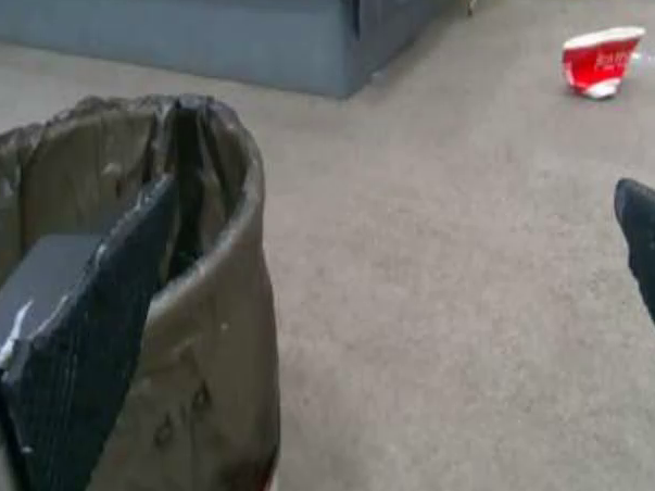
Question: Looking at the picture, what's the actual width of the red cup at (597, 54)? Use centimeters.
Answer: 11.7

